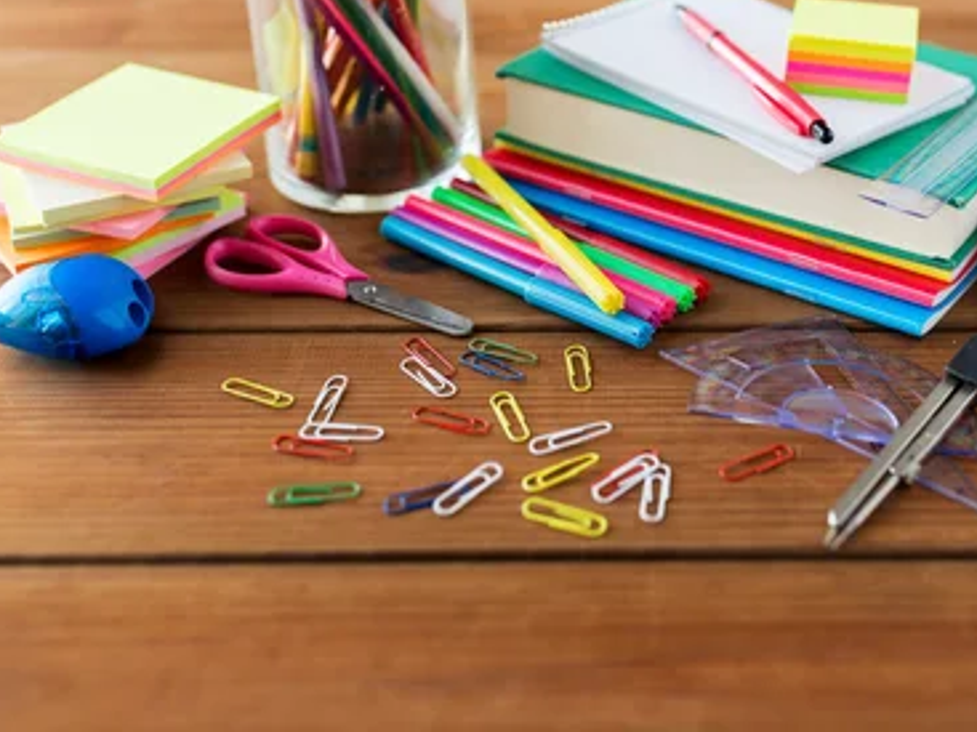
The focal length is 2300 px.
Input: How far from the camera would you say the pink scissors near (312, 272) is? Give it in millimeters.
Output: 856
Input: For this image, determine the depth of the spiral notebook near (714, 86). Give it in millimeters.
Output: 882
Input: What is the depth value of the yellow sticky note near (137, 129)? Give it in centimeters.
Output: 86.9
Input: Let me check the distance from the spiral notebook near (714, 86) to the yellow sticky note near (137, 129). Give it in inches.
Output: 8.7
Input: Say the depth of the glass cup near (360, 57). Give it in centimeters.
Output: 87.7
